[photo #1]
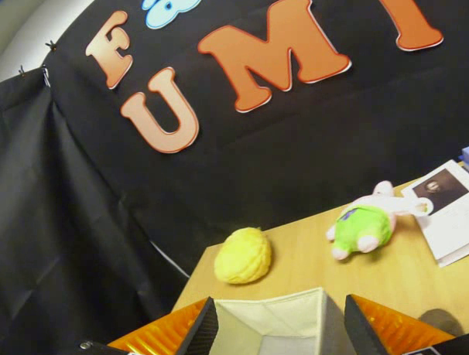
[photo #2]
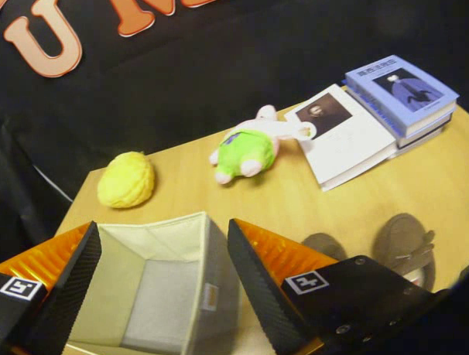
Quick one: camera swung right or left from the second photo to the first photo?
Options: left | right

left

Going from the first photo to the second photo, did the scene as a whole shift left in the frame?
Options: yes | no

yes

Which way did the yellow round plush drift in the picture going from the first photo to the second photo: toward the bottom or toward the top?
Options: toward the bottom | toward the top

toward the top

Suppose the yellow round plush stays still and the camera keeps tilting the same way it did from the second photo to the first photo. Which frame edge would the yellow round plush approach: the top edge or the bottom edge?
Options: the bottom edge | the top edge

the bottom edge

